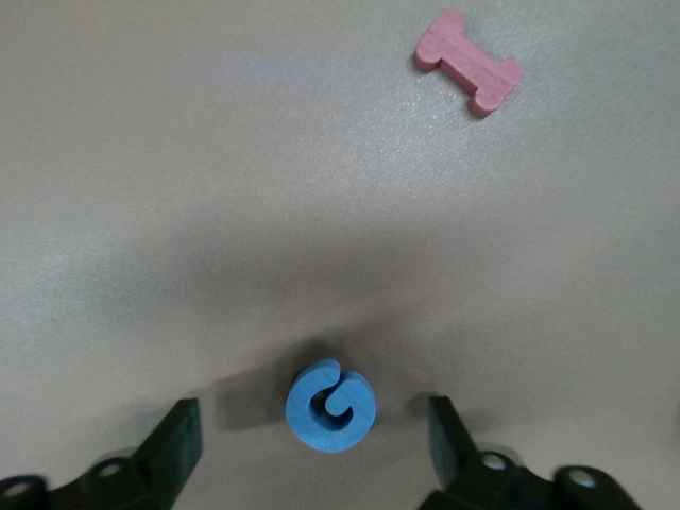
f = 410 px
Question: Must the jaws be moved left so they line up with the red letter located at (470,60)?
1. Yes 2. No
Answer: 2. No

